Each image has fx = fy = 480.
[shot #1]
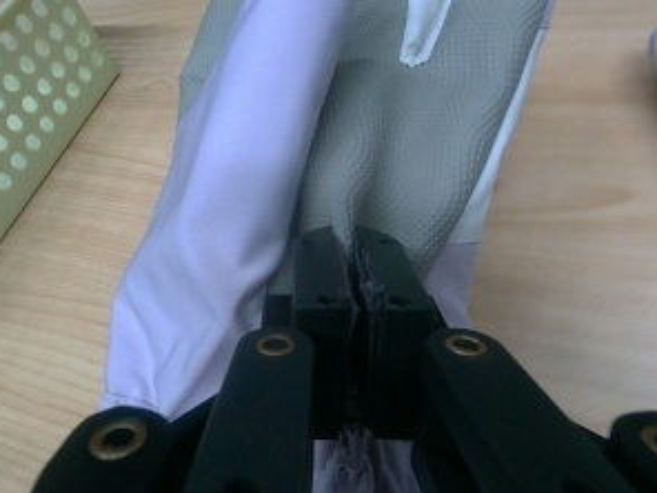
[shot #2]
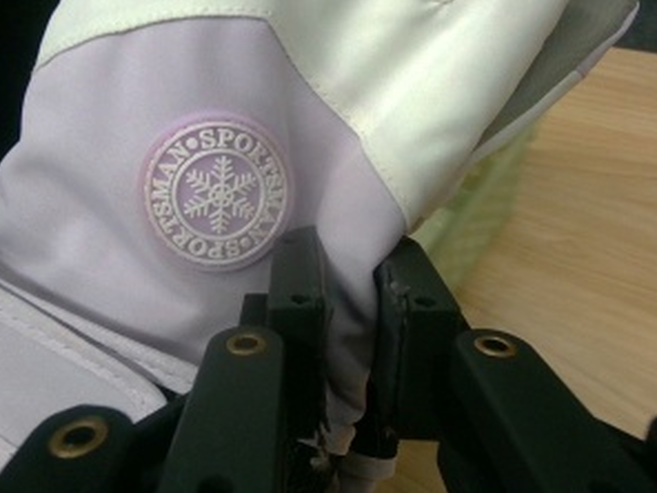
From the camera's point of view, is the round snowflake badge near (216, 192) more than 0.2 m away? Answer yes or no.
no
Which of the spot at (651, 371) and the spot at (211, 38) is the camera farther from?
the spot at (651, 371)
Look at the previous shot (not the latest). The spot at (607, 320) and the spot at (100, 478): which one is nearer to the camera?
the spot at (100, 478)
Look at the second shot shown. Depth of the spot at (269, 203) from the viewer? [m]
0.093 m
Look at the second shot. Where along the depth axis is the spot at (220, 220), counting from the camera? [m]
0.091 m
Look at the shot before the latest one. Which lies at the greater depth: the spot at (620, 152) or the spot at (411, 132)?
the spot at (620, 152)
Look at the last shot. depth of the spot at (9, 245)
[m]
0.089 m
